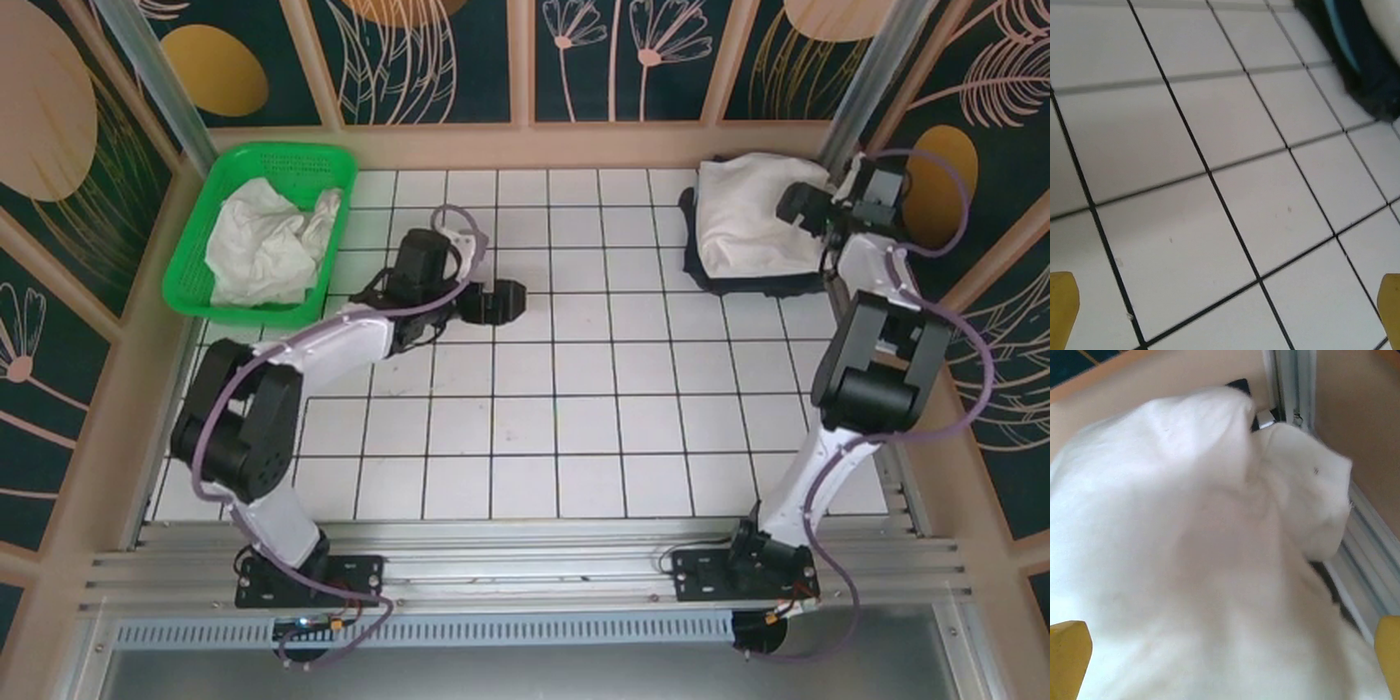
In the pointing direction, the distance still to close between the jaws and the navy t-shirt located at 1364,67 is 32.9 centimetres.
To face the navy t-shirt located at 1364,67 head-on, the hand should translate 17.1 centimetres to the right and 2.7 centimetres up.
